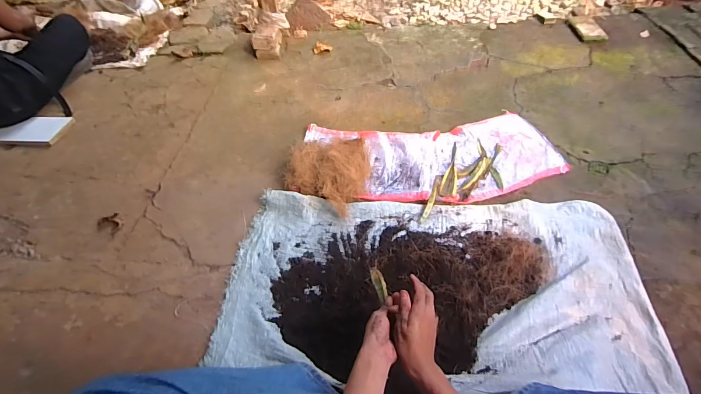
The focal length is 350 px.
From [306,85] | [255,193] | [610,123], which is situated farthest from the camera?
[306,85]

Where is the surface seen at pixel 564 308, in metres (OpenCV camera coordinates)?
(0.459, 0.239, 0.745)

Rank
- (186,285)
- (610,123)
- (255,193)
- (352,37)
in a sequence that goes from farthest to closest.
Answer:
(352,37) > (610,123) > (255,193) > (186,285)

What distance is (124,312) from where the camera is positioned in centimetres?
81.7

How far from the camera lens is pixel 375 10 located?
197.9cm

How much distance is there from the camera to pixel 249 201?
101.6cm

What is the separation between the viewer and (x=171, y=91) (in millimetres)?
1451

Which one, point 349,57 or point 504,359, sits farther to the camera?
point 349,57

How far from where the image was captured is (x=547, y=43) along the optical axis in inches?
61.48

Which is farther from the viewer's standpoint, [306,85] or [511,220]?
[306,85]

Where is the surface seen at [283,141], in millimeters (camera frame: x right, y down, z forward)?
(-232, -189, 1197)

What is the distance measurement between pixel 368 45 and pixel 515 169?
3.137ft

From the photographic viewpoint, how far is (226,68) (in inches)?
62.23

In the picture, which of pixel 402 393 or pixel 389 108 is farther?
pixel 389 108

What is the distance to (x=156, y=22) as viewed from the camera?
1.89 metres

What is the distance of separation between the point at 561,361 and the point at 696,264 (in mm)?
447

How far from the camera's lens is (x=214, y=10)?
2.04 m

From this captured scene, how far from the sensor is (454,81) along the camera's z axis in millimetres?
1395

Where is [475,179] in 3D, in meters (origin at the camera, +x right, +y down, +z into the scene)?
(0.361, -0.050, 1.008)

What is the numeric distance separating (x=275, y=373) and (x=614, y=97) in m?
1.46

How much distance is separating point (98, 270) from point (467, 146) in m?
1.11

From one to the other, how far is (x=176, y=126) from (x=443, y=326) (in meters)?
1.15

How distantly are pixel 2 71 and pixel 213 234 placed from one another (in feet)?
3.62
